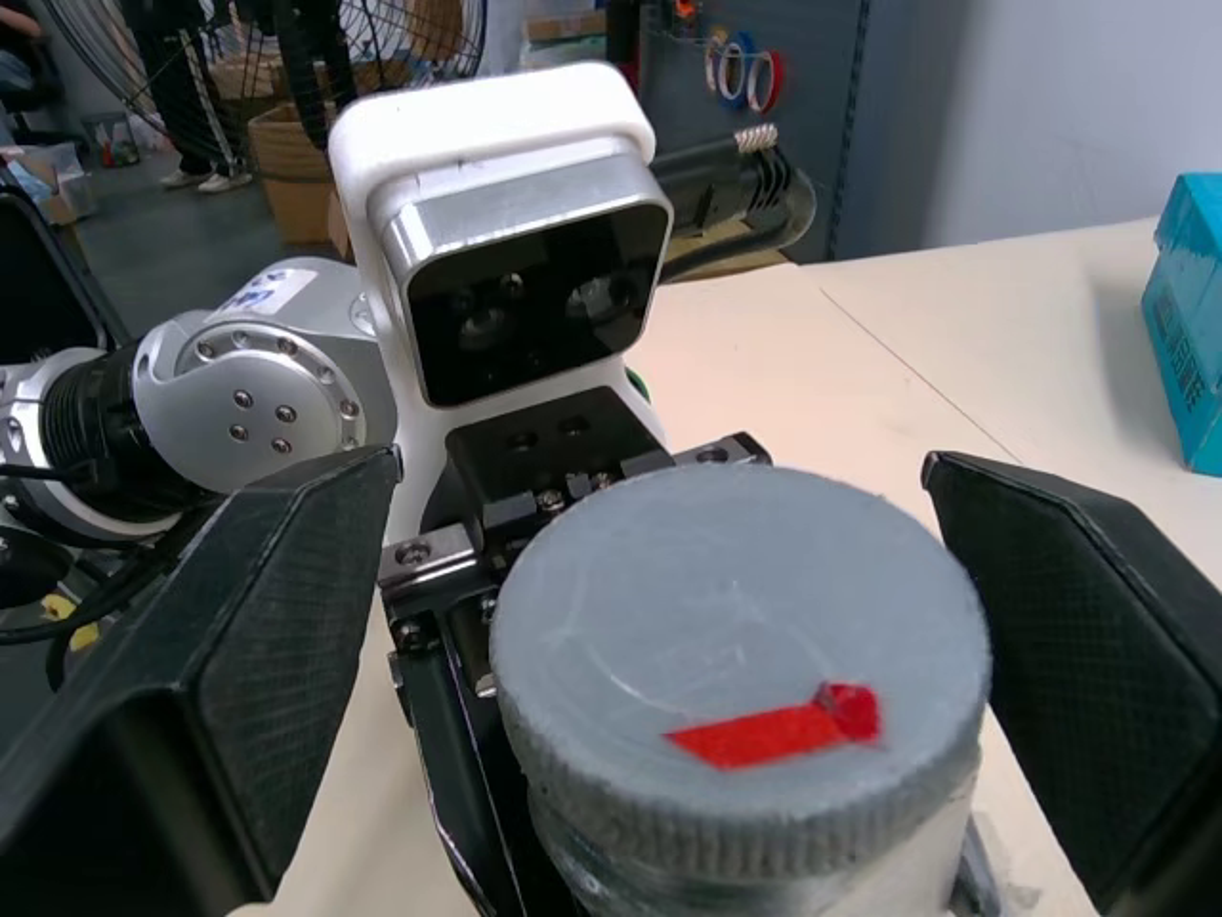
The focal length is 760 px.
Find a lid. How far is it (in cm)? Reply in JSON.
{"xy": [741, 618], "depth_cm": 6.9}
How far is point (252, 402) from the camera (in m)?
0.200
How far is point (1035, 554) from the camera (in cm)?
7.4
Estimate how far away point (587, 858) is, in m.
0.066
